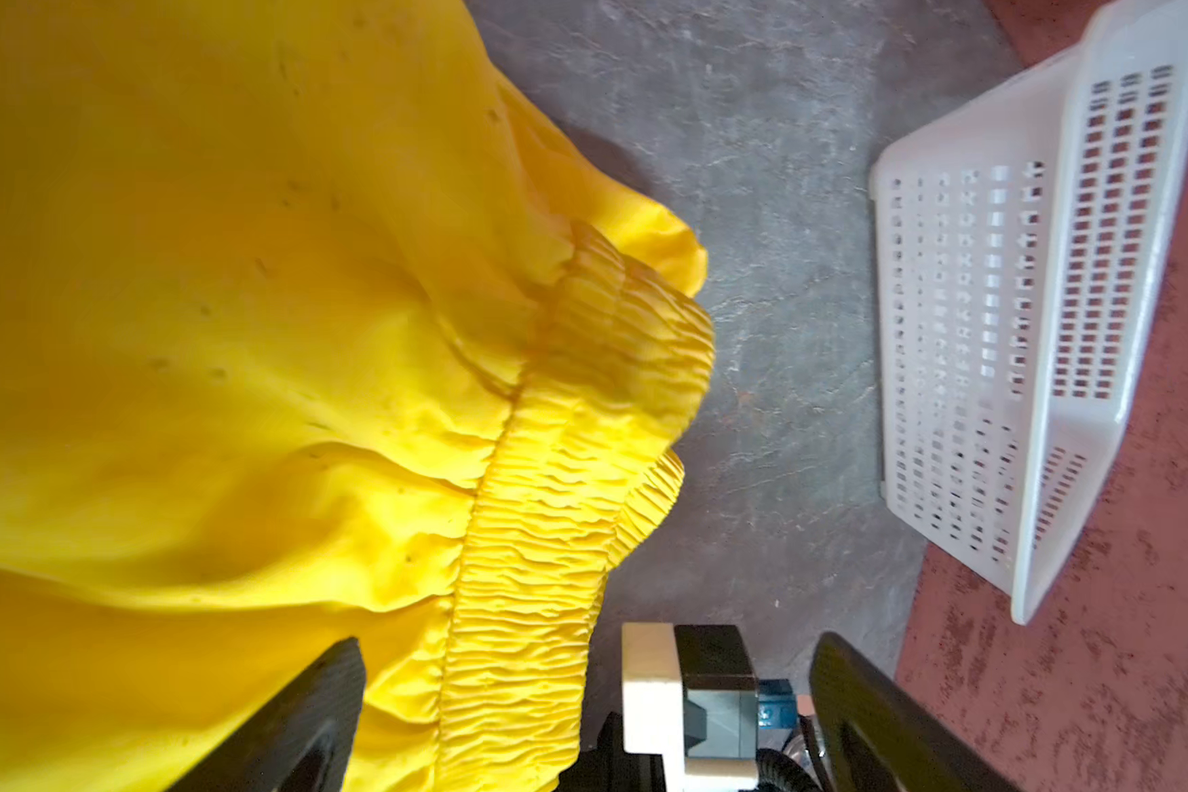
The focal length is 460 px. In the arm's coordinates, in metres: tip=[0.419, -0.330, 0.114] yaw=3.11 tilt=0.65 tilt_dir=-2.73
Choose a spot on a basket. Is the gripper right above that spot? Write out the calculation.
Basket: pixel (1028, 195)
Spot straight below the gripper: (466, 532)
Offset right in the image ≈ 0.267 m
Offset up in the image ≈ 0.116 m
Image right, in the arm's axes = (cos(yaw), sin(yaw)) = (cos(3.11), sin(3.11)) = (-1.000, 0.032)
Image up, in the arm's axes = (-sin(yaw), cos(yaw)) = (-0.032, -1.000)
Move = offset right × image right + offset up × image up = 0.267 × (-1.000, 0.032) + 0.116 × (-0.032, -1.000) = (-0.271, -0.107) m
Goal = tip + move = (0.419, -0.330) + (-0.271, -0.107) = (0.148, -0.437) m
Distance to move = √((-0.271)² + (-0.107)²) = 0.291 m
Lined up (within 0.02 m)? 0.291 ≥ 0.02, so no
